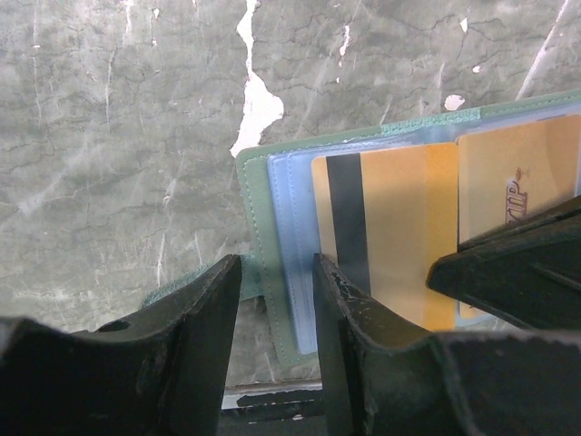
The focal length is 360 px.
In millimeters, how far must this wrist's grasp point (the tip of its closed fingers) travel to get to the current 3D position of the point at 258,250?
16

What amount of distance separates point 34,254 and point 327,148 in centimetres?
12.4

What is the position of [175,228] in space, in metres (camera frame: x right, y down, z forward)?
(-0.047, 0.003, 0.145)

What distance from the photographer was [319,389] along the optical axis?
0.181 m

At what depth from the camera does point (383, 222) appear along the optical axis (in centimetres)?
14.7

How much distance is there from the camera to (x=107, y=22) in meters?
0.120

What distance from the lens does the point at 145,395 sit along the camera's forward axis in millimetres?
57

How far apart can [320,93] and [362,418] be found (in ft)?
0.370

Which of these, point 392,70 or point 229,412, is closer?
point 392,70

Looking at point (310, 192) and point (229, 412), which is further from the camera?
point (229, 412)

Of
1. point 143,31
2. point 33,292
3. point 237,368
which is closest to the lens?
point 143,31

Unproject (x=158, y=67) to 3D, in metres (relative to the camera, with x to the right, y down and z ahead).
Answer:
(-0.047, -0.055, 0.127)

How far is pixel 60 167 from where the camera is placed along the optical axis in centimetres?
13.2

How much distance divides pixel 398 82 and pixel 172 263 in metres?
0.118

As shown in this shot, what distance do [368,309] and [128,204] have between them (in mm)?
101

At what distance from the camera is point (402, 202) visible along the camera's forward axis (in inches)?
5.73

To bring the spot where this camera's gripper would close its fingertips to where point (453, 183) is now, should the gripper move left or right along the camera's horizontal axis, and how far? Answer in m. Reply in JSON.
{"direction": "right", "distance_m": 0.067}

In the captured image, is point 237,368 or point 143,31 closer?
point 143,31

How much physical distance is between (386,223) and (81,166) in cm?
12.1

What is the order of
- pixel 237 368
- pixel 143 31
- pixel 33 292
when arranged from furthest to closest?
pixel 237 368
pixel 33 292
pixel 143 31

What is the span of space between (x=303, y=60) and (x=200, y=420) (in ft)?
0.399

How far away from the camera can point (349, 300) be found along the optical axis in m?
0.095

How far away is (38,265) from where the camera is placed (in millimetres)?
142

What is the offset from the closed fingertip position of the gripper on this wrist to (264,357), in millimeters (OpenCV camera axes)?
(-13, 47, 21)

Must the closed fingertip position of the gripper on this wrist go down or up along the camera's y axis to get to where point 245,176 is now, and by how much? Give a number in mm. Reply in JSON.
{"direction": "up", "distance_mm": 36}

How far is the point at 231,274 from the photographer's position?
0.125 meters

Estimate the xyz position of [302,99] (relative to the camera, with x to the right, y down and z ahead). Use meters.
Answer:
(0.005, -0.047, 0.137)
